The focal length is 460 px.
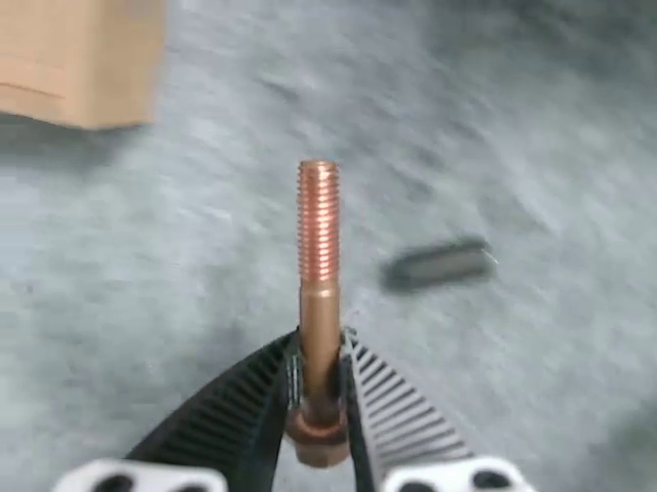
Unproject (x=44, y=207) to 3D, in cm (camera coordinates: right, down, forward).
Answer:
(-12.2, -1.6, 19.9)

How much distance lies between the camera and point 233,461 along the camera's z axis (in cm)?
7.5

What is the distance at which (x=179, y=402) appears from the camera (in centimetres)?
24.0

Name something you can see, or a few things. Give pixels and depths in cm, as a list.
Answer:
- spare sleeve [436, 263]: 20.2 cm
- copper bolt [319, 256]: 10.4 cm

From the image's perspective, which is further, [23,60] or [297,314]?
[297,314]

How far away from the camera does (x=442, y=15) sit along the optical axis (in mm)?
163

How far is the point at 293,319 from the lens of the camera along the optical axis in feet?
0.712

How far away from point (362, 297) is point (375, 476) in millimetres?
139

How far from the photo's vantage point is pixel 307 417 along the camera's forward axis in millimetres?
116

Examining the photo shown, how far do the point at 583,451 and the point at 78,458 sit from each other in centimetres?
27.5

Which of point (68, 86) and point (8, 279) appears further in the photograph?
point (8, 279)

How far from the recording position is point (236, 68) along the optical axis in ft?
0.568

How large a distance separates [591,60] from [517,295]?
9.8cm

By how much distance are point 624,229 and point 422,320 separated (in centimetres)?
9.2

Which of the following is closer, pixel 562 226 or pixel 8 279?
pixel 562 226

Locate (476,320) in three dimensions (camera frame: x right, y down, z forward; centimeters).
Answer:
(6.8, 3.4, 21.3)

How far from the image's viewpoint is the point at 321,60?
0.560ft

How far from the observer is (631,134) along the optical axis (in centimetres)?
17.7
